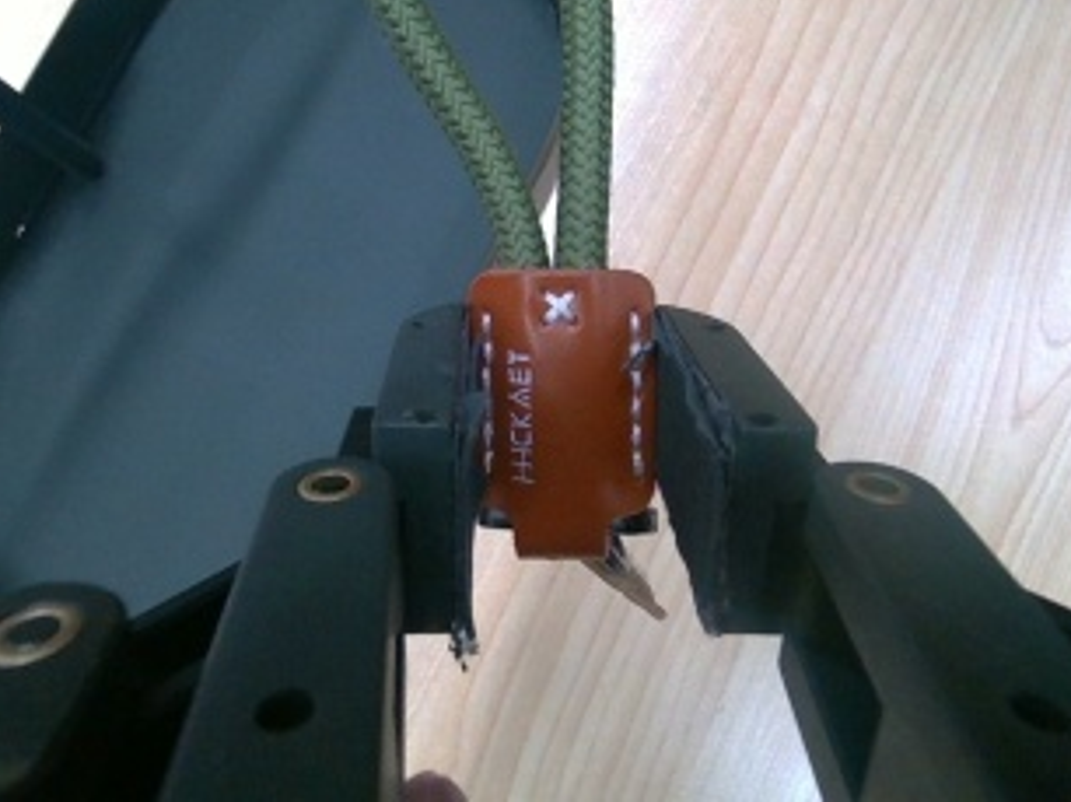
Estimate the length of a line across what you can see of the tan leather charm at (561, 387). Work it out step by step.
Physical size ≈ 3.7 cm
Edge pixels: (561, 271), (561, 555)
Size in pixels = 555 − 271 = 284 px
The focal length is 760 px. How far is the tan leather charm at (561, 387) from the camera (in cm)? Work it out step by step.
Depth = focal length × physical size ÷ size in pixels = 760 × 3.7 ÷ 284 = 9.9 cm
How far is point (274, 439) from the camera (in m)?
0.258
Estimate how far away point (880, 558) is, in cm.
6.6
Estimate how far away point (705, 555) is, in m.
0.085
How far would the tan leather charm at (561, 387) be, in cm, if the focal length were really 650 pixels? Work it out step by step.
Depth = focal length × physical size ÷ size in pixels = 650 × 3.7 ÷ 284 = 8.5 cm
